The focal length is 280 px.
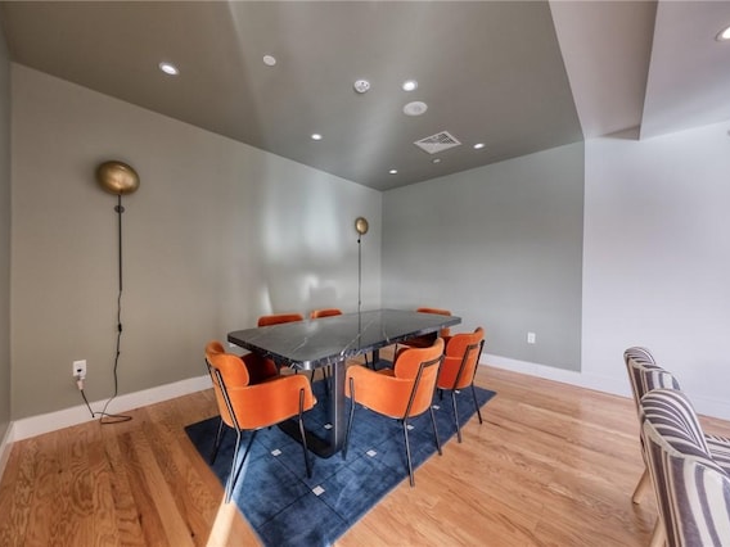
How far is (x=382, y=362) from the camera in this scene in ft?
12.1

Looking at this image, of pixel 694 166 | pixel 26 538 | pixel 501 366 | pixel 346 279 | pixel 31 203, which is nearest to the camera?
pixel 26 538

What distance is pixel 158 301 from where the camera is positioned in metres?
2.53

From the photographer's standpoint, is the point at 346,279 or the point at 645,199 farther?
the point at 346,279

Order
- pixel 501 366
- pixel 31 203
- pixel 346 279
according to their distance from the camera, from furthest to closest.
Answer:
pixel 346 279
pixel 501 366
pixel 31 203

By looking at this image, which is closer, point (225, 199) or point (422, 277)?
point (225, 199)

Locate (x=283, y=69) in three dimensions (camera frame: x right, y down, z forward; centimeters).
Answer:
(-58, -144, 194)

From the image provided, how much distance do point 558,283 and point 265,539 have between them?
11.6ft

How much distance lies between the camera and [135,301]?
2.40m

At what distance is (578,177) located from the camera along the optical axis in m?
3.14

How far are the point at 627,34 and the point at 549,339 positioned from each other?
2.80 m

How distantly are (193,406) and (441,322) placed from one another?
7.74 ft

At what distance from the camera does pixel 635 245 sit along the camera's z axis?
283 centimetres

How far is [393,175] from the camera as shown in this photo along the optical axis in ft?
13.7

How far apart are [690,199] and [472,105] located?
2.15 meters

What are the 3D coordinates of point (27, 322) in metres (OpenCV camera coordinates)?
(-2.48, 0.36, 1.94)

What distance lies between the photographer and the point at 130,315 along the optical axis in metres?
2.37

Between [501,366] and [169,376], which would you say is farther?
[501,366]

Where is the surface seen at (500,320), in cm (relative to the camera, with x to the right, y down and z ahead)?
(176, 61, 369)

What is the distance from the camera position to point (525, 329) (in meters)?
3.51

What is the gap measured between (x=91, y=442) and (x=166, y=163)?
7.68 ft

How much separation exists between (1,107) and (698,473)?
3581mm

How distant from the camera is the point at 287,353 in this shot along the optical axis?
60.7 inches
